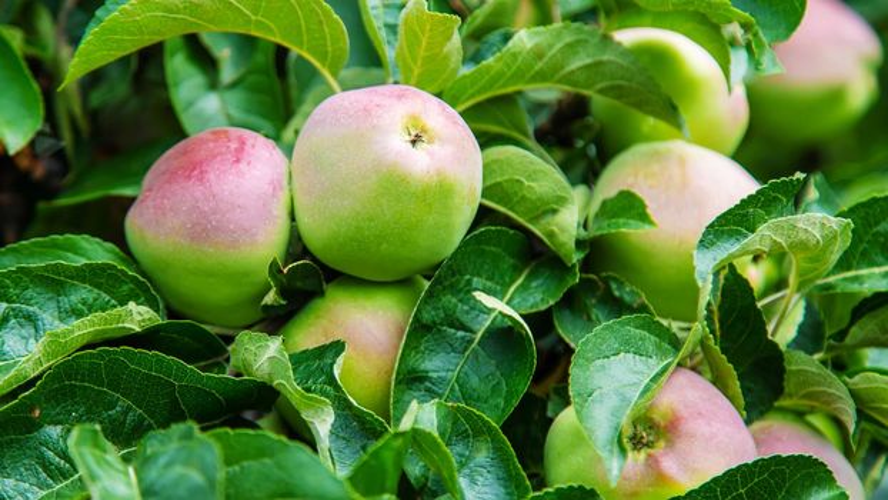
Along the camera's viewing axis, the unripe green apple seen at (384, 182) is 60.9 centimeters out.
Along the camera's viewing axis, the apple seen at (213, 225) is 62.4 centimeters out.
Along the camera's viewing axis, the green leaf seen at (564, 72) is 70.4 centimeters out.
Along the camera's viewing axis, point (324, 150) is 62.2 centimeters out.
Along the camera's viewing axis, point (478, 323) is 64.6 centimeters out.
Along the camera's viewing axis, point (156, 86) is 85.1 centimeters out.
